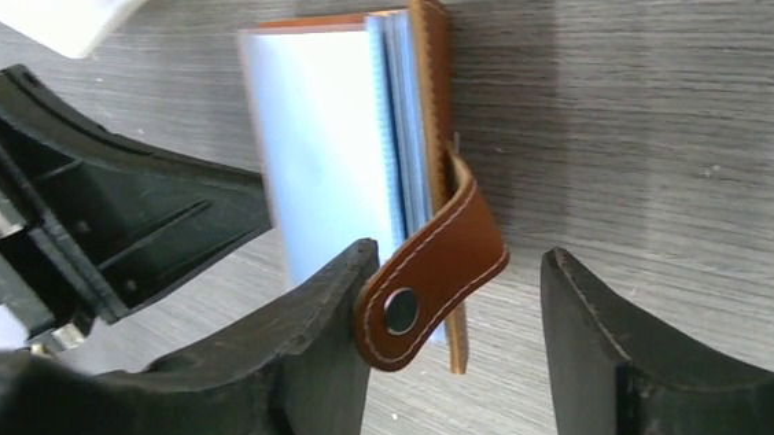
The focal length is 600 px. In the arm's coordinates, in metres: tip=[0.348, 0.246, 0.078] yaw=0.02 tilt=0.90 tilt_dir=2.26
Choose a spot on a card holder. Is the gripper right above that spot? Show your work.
Card holder: at (445, 255)
Where the gripper would land: (577, 207)
Offset right in the image ≈ 0.007 m (measured parallel to the ground, though from here the point appears left of the landing spot)
Offset up in the image ≈ 0.005 m (measured parallel to the ground, though from here the point appears below the landing spot)
Image right, in the arm's axes = (cos(yaw), sin(yaw)) = (cos(0.02), sin(0.02)) = (1.000, 0.020)
Image up, in the arm's axes = (-sin(yaw), cos(yaw)) = (-0.020, 1.000)
Move = offset right × image right + offset up × image up = 0.007 × (1.000, 0.020) + 0.005 × (-0.020, 1.000) = (0.007, 0.005) m
Target = tip + move = (0.348, 0.246) + (0.007, 0.005) = (0.355, 0.251) m
Length of the move = √(0.007² + 0.005²) = 0.009 m
Lined up (within 0.02 m)? 0.009 < 0.02, so yes
